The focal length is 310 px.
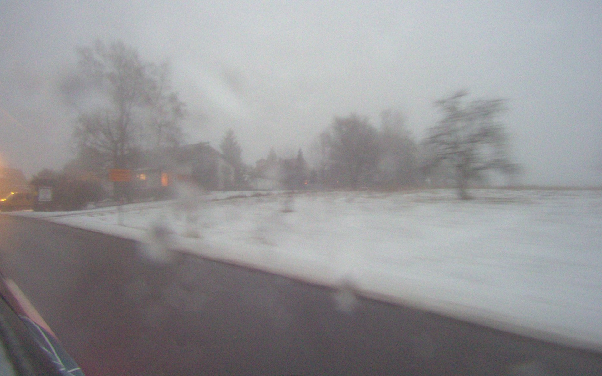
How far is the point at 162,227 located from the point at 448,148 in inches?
833

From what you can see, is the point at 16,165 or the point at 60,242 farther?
the point at 60,242

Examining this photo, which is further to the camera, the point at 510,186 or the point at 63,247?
the point at 510,186

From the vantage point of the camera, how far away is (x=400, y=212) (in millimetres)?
14281

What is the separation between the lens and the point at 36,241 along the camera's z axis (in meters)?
10.1

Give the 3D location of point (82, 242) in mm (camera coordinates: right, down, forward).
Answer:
(-6524, 1646, 9559)

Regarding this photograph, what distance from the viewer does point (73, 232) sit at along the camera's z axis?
1291cm

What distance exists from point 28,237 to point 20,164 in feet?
36.1

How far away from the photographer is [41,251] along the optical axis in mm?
8063

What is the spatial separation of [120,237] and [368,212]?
10.4m

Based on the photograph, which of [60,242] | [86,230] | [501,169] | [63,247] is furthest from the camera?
[501,169]

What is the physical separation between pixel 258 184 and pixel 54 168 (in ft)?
208

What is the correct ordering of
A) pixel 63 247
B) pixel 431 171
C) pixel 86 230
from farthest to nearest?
pixel 431 171
pixel 86 230
pixel 63 247

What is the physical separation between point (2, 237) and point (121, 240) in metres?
4.46

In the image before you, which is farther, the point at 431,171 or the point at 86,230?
the point at 431,171

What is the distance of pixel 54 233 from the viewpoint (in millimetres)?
12505

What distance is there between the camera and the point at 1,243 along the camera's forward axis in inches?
364

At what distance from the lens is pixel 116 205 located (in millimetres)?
33820

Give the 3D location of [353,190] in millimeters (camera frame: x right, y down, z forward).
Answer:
(8560, 602, 46517)

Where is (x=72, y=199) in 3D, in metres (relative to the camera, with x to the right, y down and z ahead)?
(-20.47, 1.09, 28.64)

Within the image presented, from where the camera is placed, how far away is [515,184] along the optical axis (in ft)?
65.6

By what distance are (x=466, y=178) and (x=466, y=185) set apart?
544 millimetres

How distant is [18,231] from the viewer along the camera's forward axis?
1289cm
